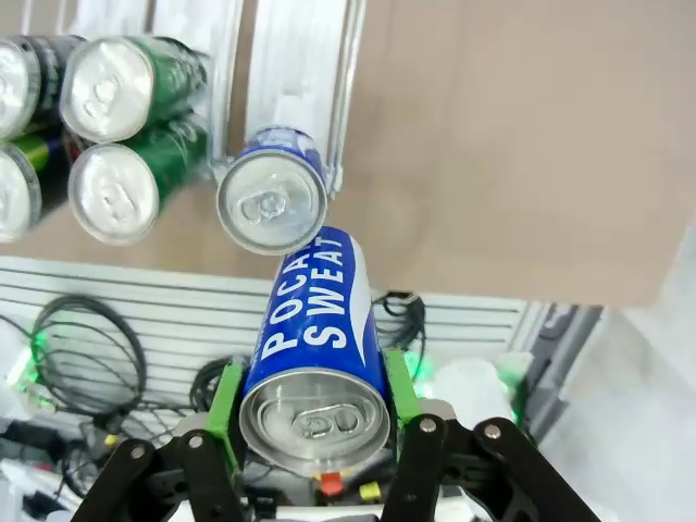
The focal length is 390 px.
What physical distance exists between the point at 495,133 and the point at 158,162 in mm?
269

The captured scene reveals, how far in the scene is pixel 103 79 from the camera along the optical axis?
0.137 meters

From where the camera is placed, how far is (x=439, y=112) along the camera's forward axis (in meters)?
0.300

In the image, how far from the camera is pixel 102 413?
54.4 centimetres

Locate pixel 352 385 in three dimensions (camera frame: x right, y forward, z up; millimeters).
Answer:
(1, 115, -34)

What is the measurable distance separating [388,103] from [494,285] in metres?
0.212

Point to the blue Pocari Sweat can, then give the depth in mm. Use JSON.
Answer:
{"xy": [313, 326], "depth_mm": 129}

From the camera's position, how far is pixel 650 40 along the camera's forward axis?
27.1 cm

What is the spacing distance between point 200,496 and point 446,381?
0.563 m

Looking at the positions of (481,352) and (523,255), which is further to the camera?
(481,352)

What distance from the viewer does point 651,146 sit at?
1.082 ft

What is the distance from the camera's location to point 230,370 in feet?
0.416

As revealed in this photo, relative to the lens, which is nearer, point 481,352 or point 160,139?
point 160,139

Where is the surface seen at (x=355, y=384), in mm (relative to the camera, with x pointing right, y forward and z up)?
(2, 114, -33)

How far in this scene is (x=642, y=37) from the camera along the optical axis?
0.269 m

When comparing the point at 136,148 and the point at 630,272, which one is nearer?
the point at 136,148

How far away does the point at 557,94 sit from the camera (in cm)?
29.8

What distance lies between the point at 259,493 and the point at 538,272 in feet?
2.253
